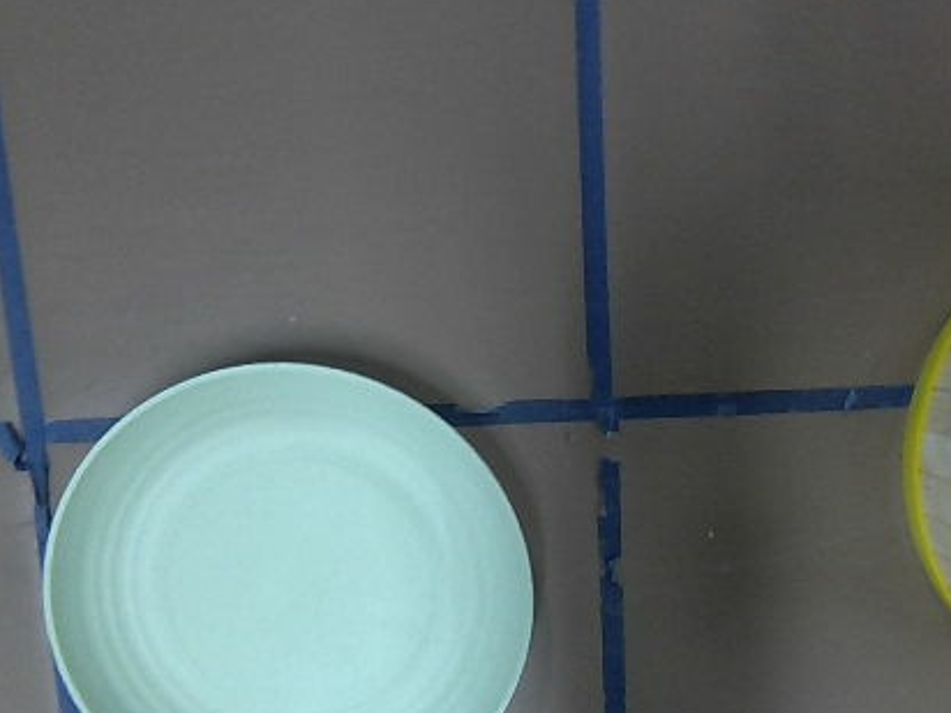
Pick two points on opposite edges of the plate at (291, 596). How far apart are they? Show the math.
Actual size ≈ 20.0 cm
Edge pixels: (45, 594), (532, 594)
Size in pixels = 532 - 45 = 487 px
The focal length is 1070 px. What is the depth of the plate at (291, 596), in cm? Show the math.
Depth = focal length × actual size / size in pixels = 1070 × 20.0 / 487 = 43.9 cm
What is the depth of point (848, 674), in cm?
48.9
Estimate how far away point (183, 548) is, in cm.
45.8
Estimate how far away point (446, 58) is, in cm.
43.5
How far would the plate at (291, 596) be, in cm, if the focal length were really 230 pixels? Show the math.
Depth = focal length × actual size / size in pixels = 230 × 20.0 / 487 = 9.4 cm
